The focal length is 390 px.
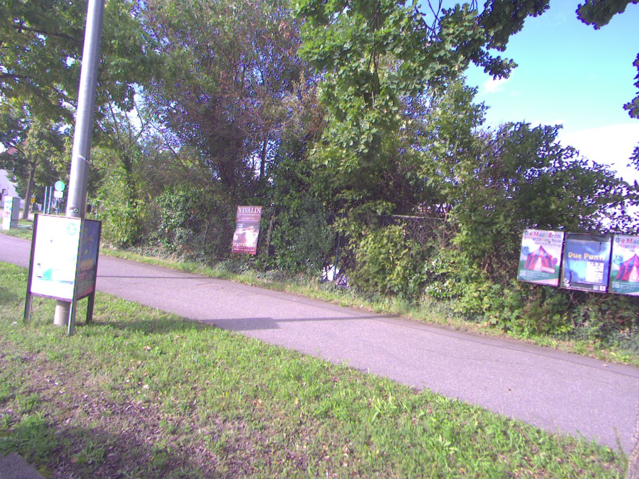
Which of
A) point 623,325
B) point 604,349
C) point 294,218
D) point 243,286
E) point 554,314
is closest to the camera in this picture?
point 604,349

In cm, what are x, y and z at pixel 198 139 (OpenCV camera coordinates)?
(-310, -247, 1022)

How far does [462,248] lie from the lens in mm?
7727

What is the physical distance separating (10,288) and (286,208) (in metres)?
5.59

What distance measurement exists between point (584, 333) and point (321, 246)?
16.7 ft

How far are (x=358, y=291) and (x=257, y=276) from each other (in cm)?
276

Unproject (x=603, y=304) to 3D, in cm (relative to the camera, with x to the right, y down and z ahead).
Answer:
(453, 100, 619)

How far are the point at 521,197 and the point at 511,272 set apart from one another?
165 centimetres

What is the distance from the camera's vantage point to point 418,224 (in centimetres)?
865

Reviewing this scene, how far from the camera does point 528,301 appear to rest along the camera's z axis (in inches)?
269

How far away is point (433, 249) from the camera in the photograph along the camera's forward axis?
8.48 metres

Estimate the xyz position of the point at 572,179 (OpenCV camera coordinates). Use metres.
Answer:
(4.19, -0.96, 6.48)

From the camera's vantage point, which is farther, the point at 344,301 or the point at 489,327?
the point at 344,301

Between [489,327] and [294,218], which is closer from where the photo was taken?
[489,327]

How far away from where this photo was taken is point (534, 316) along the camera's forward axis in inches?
253

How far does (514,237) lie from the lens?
6.77 meters

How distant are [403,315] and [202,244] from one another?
6190mm

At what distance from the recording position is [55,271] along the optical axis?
14.4 feet

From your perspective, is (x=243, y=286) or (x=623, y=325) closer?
(x=623, y=325)

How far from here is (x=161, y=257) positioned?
11748mm

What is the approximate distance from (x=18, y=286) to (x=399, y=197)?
758 cm

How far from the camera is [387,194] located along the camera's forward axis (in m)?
9.55

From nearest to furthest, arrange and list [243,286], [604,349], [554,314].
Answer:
[604,349]
[554,314]
[243,286]
